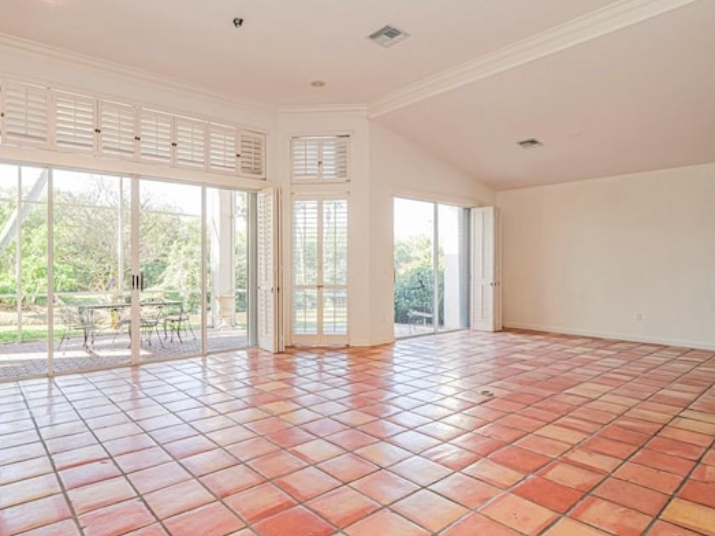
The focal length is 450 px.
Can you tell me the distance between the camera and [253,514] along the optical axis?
2.20m

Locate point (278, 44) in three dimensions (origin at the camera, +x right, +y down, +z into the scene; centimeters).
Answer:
(-83, -232, 458)

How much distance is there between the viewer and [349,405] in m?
3.87

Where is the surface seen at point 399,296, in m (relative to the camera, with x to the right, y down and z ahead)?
(0.68, 0.46, 7.49)

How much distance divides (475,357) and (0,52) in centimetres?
629

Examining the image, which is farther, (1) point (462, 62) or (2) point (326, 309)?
(2) point (326, 309)

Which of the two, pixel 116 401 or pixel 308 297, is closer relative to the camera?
pixel 116 401

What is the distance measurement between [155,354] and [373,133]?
14.1 feet

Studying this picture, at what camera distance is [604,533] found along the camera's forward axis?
6.94ft

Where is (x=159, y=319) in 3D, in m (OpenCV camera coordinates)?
(-2.59, 0.67, 5.75)

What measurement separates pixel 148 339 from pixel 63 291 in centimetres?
126

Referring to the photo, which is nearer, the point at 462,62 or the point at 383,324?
the point at 462,62

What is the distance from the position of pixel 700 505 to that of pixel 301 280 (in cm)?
498

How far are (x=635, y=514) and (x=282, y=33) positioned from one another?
4575 mm

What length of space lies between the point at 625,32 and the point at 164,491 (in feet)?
17.0

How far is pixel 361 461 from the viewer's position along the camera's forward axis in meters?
2.79

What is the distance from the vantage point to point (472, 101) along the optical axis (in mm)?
5778

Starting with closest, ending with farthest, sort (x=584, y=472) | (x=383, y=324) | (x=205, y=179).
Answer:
(x=584, y=472) → (x=205, y=179) → (x=383, y=324)

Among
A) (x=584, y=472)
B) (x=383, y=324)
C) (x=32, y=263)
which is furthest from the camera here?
(x=383, y=324)

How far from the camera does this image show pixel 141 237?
5.32 metres

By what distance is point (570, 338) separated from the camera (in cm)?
749

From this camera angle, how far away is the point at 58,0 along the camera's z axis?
3.67m

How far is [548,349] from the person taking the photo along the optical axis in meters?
6.53
